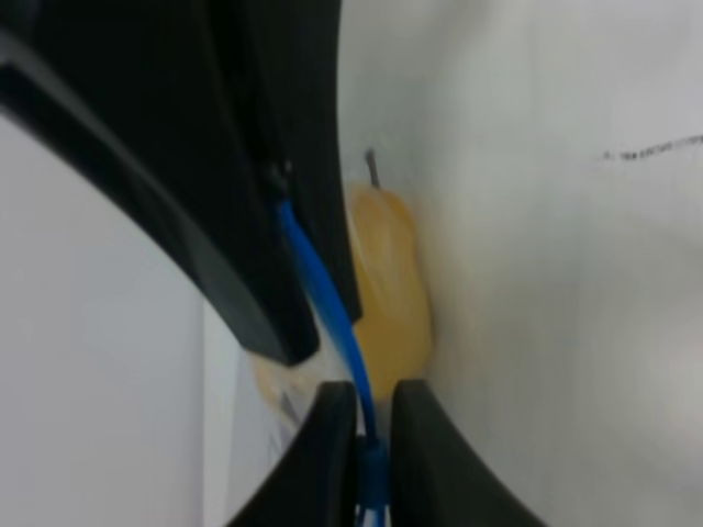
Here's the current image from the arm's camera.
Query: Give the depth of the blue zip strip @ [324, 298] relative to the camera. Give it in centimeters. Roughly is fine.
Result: The camera is 12cm from the blue zip strip @ [324, 298].
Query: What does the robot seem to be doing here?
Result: Handling a thin blue strip
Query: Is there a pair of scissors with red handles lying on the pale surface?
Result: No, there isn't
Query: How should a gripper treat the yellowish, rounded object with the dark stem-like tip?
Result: Grip it gently to avoid bruising or denting it
